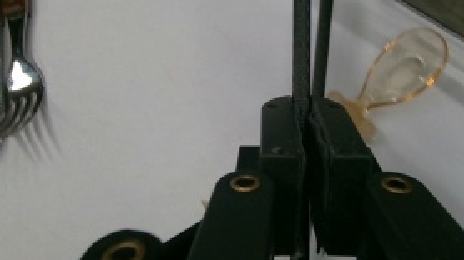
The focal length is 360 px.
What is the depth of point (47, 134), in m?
0.191
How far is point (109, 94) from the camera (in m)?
0.197
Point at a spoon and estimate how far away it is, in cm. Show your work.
Pixel: (408, 67)
Opposite edges: (376, 58), (411, 97)
Size in pixels = √((411 - 376)² + (97 - 58)²) = 52 px
True size ≈ 2.5 cm
Distance from the camera = focal length · true size / size in pixels = 360 · 2.5 / 52 = 17.3 cm
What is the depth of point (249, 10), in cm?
21.0
